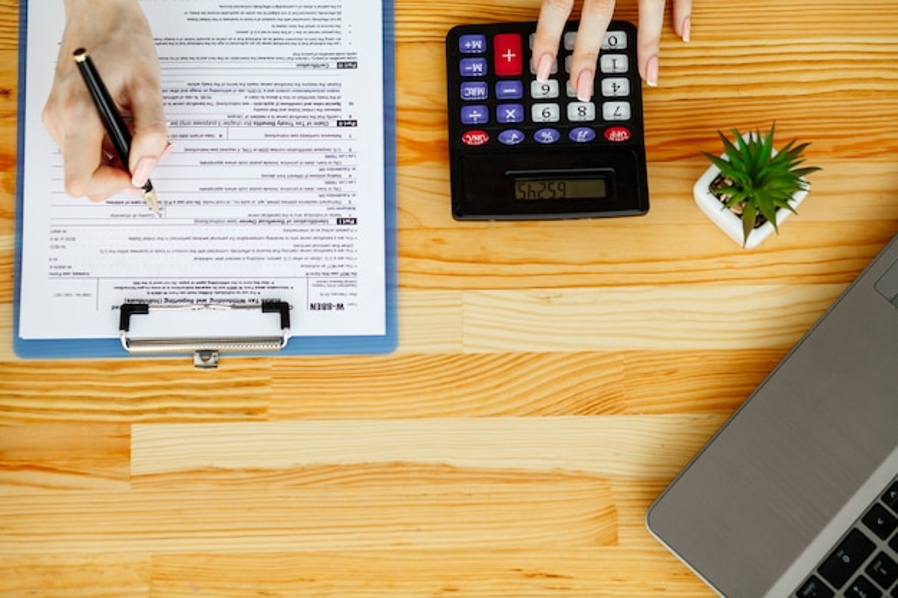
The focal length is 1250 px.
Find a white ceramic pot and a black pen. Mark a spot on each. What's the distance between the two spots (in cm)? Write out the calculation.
White ceramic pot: at (732, 218), depth: about 72.0 cm
Black pen: at (111, 118), depth: about 66.7 cm
Gap in the image plane: about 34.7 cm
Depth gap = 72.0 - 66.7 = 5.3 cm
Total distance = sqrt(gap in the image plane^2 + depth gap^2) = sqrt(34.7^2 + 5.3^2) = 35.1 cm
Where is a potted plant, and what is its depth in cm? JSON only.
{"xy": [752, 185], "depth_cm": 69.8}
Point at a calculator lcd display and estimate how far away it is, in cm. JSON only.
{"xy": [561, 188], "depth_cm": 72.8}
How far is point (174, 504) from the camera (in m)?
0.718
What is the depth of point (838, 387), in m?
0.699
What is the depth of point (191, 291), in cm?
72.6
